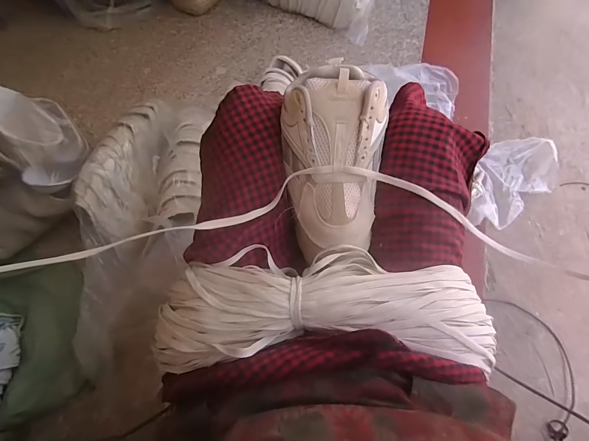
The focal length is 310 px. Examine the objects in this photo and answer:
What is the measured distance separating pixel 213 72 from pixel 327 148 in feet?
2.78

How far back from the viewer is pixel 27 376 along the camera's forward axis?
2.194 ft

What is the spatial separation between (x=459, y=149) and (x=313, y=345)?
0.28m

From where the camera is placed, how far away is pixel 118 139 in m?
0.74

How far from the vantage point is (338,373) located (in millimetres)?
281

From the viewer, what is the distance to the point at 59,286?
0.77m

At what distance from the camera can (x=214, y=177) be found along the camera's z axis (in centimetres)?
37.5

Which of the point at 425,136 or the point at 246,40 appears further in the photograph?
the point at 246,40

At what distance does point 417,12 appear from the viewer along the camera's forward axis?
1059 mm

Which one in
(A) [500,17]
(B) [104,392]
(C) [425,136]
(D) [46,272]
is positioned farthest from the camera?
(A) [500,17]

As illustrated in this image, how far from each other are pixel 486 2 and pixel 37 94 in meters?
1.54

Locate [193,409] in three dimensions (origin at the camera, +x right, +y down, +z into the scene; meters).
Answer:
(-0.097, 0.182, 0.300)

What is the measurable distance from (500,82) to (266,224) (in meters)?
0.99

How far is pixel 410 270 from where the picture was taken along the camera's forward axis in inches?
13.80

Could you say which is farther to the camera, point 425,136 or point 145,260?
point 145,260

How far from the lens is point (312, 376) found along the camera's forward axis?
11.07 inches

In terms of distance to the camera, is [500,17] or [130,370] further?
[500,17]

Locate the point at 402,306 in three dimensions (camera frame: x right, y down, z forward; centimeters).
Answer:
(10.7, 8.5, 30.8)

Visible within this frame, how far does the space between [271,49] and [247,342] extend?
1003 mm

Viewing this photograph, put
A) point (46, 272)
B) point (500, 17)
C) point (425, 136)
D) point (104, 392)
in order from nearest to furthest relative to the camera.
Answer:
point (425, 136), point (104, 392), point (46, 272), point (500, 17)

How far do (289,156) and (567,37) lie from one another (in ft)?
4.04

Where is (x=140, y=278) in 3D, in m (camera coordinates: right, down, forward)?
(-0.357, 0.135, 0.721)

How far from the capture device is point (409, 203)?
361mm
